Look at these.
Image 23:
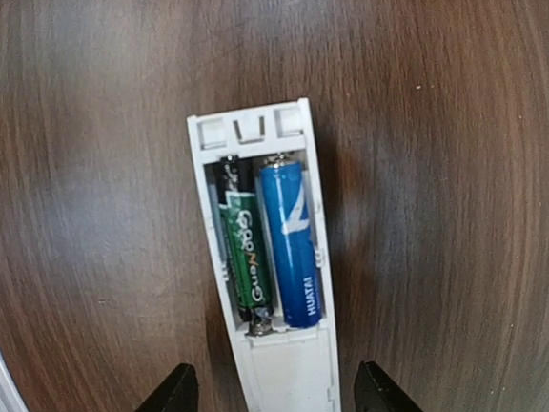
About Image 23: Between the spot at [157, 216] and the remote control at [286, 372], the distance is 6 cm.
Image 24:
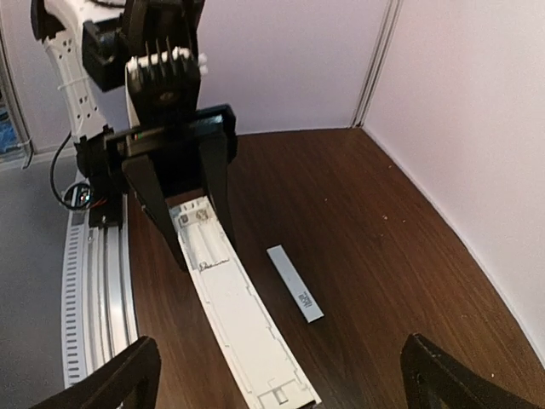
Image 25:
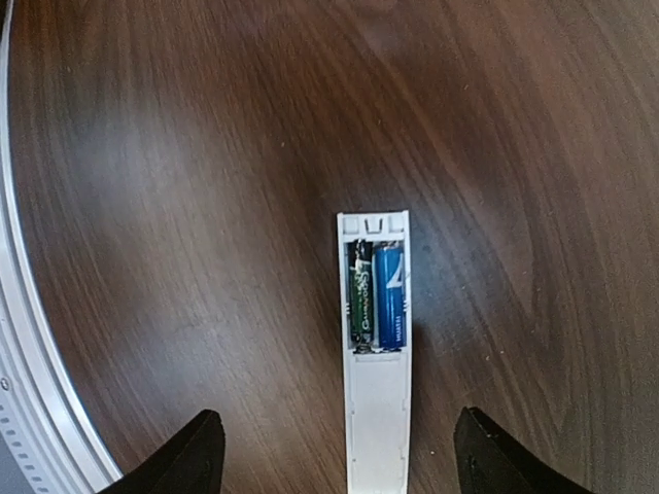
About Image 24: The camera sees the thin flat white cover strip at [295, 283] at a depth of 46 cm.
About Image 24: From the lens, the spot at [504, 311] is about 47 cm away.
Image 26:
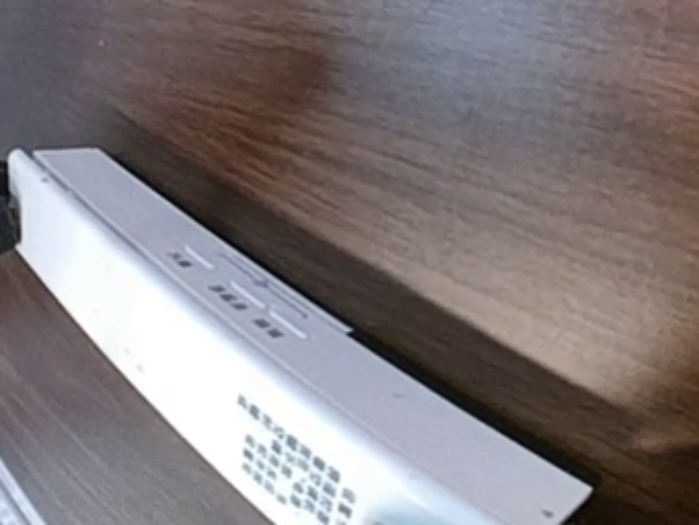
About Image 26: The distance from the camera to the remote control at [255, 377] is 11 cm.
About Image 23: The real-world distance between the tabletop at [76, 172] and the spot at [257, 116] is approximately 7 cm.
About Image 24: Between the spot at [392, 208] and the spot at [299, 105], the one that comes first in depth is the spot at [392, 208].
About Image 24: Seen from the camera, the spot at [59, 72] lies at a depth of 34 cm.
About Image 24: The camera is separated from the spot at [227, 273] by 15 cm.
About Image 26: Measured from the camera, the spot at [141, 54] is 17 cm away.
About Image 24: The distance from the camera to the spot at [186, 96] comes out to 14 cm.
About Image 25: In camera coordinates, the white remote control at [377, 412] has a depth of 14 cm.
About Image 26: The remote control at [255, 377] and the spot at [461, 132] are 5 cm apart.
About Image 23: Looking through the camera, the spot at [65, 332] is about 10 cm away.
